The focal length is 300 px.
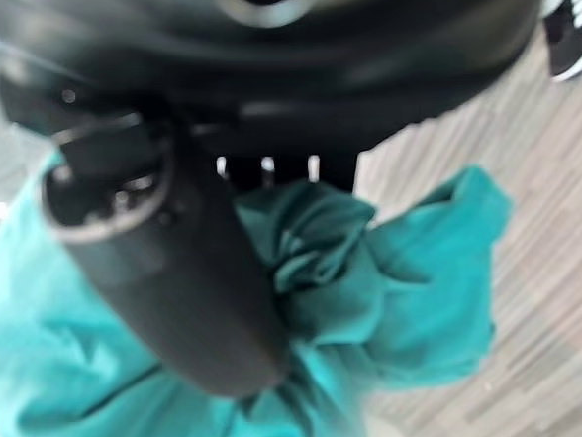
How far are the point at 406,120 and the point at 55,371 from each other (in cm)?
11.6

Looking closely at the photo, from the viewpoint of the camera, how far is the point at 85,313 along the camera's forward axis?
85 mm

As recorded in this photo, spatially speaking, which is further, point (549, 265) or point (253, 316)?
point (549, 265)

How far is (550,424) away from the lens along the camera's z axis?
0.67 meters

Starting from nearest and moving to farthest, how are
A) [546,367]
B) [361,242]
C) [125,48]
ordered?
[125,48]
[361,242]
[546,367]

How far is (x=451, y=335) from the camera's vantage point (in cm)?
10.1

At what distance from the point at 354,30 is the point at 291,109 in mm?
18

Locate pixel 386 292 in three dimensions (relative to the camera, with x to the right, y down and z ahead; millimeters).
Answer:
(31, 24, 96)

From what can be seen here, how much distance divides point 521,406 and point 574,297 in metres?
0.32

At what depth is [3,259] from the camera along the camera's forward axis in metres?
0.09

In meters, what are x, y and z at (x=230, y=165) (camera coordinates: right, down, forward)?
(-0.022, -0.018, 0.106)

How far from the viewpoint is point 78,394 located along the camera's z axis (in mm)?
85

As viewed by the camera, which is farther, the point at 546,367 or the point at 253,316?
the point at 546,367

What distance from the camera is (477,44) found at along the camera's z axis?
51 millimetres

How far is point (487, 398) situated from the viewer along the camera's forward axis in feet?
2.74

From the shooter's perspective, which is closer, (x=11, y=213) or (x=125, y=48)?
(x=125, y=48)

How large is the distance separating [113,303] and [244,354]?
0.03m

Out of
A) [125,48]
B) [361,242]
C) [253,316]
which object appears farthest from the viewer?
[361,242]

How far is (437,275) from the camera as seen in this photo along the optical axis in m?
0.10

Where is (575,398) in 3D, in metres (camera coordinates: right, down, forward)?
(0.613, 0.388, 0.627)

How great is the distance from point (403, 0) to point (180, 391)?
11.0cm

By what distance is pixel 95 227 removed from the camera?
52mm
